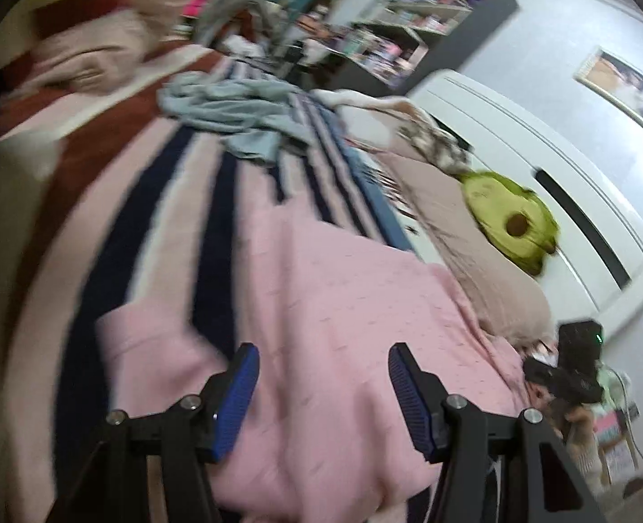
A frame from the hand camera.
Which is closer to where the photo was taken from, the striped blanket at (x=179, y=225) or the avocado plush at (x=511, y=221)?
striped blanket
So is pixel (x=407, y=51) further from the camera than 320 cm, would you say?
No.
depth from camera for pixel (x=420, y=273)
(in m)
0.372
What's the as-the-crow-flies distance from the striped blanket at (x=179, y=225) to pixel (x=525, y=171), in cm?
109.1
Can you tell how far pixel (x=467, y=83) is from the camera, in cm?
105.0
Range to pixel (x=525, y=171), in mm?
778
